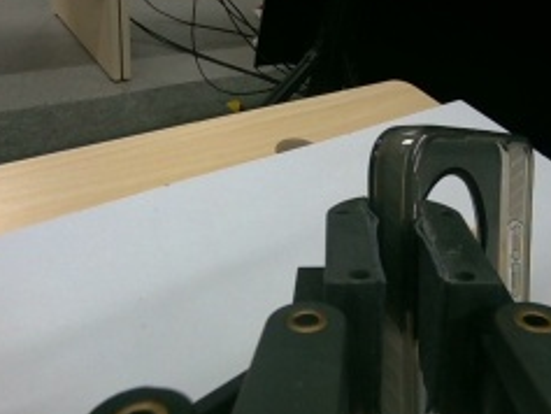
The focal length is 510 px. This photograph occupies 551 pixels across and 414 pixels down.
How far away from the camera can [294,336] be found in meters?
0.07

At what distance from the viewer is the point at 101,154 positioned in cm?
46.9

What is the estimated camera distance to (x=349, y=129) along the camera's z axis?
56.1 centimetres

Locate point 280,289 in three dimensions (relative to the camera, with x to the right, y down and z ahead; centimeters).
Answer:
(0.4, 5.7, 35.5)

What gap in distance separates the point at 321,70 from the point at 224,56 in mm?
577

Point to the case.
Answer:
(454, 201)

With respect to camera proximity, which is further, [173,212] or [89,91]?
[89,91]

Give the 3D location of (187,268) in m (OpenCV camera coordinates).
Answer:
(-0.059, 0.042, 0.358)

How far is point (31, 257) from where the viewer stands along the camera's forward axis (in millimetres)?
348

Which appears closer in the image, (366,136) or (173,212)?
(173,212)

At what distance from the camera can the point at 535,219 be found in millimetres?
452

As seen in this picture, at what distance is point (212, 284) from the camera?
35.0 cm

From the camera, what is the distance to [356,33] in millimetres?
1432

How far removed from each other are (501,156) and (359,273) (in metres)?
0.05

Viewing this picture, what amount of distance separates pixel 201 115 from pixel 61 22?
0.75 meters

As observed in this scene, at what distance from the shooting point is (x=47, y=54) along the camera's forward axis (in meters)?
1.82

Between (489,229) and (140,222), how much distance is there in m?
0.31

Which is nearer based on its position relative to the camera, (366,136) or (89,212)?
(89,212)
